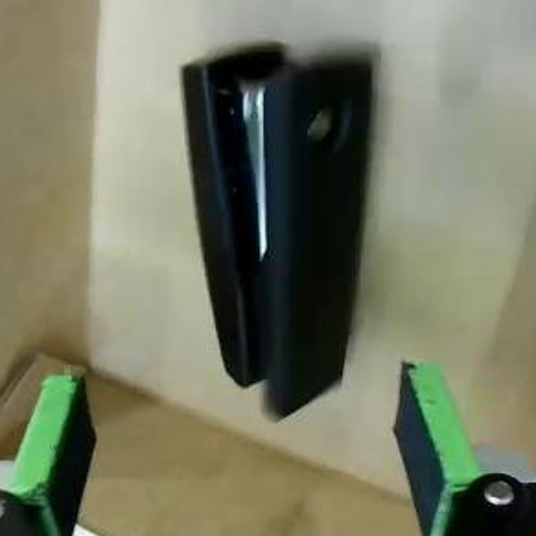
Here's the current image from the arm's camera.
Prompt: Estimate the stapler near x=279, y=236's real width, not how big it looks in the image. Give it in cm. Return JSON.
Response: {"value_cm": 5.3}

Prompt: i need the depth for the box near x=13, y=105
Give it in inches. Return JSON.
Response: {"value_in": 8.3}

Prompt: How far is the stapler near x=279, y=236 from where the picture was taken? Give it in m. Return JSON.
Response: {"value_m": 0.198}

